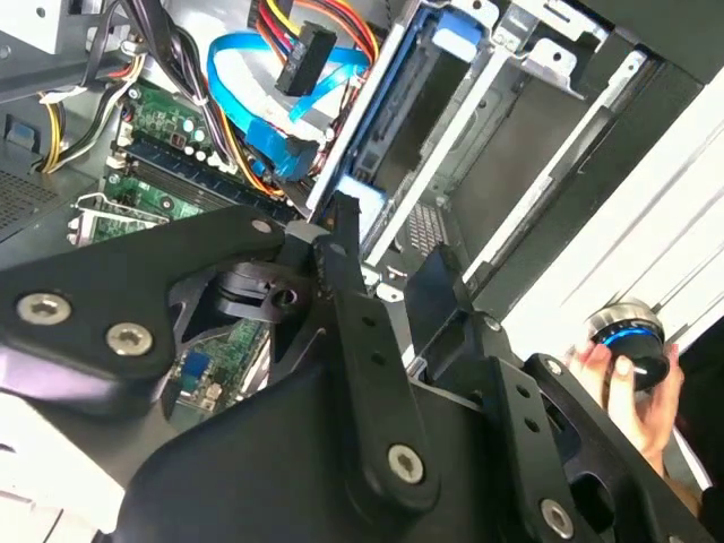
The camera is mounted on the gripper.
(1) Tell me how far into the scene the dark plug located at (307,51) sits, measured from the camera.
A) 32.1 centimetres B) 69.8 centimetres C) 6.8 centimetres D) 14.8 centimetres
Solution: D) 14.8 centimetres
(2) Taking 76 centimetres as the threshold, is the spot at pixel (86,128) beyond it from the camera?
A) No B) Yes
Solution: A) No
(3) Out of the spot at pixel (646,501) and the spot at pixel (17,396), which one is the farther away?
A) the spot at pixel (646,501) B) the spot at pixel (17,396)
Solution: A) the spot at pixel (646,501)
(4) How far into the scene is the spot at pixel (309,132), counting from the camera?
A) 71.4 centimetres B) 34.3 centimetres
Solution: B) 34.3 centimetres
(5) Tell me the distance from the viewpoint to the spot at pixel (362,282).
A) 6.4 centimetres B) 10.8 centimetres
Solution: B) 10.8 centimetres
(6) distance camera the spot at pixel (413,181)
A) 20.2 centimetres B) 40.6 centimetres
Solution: A) 20.2 centimetres
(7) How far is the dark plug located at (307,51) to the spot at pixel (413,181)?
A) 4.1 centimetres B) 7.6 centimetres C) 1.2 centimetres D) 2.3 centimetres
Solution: B) 7.6 centimetres
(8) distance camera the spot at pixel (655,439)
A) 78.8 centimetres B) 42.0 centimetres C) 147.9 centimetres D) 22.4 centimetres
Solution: B) 42.0 centimetres
